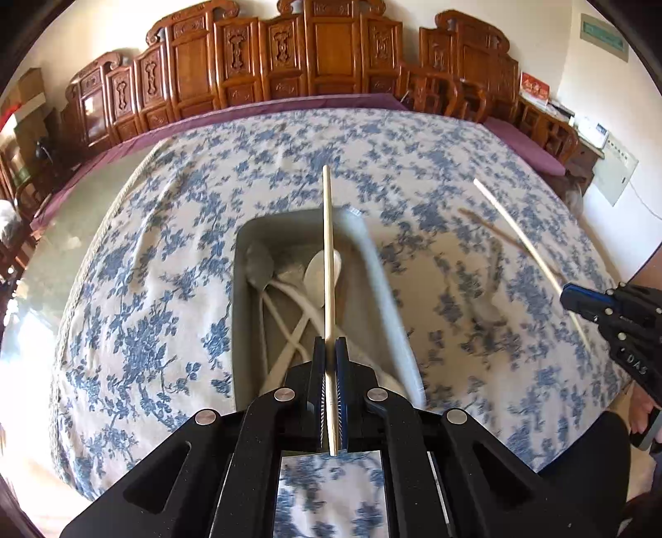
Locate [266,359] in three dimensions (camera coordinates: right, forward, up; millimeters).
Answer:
(-56, 210, -68)

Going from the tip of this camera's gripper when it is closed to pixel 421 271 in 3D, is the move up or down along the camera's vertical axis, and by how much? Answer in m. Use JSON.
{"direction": "up", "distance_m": 0.046}

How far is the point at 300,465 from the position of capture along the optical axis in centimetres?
16.0

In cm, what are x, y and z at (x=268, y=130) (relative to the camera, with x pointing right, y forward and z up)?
(-13.7, 47.7, 33.2)

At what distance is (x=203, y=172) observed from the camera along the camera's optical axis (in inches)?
15.13

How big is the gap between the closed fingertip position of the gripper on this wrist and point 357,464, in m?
0.115

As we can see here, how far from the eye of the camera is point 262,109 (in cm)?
86.5

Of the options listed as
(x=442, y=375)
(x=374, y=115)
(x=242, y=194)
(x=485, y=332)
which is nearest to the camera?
(x=442, y=375)

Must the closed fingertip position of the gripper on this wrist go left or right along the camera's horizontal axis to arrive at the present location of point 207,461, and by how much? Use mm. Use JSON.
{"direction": "left", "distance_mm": 31}

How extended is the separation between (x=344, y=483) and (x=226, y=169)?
0.462 metres

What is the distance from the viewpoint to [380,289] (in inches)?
8.36

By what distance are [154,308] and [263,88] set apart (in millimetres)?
1188

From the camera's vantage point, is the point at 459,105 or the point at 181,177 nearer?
the point at 181,177

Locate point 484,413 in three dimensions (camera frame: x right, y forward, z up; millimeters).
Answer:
(140, 178, -120)

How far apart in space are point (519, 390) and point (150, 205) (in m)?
0.569

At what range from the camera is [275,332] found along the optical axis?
22.5 centimetres

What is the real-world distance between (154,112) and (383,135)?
125.1 cm

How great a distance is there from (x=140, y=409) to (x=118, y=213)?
36.6 centimetres

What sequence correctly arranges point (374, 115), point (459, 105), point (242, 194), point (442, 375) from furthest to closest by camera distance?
1. point (459, 105)
2. point (374, 115)
3. point (242, 194)
4. point (442, 375)

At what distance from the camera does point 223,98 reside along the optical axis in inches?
36.48

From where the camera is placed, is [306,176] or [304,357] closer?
[304,357]

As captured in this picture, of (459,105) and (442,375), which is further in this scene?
(459,105)

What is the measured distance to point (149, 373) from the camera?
0.193 meters

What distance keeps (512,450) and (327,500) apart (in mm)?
174

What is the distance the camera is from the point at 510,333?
22.2 centimetres

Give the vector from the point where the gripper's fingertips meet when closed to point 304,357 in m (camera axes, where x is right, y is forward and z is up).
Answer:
(-0.021, 0.074, -0.029)

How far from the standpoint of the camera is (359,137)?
0.452 m
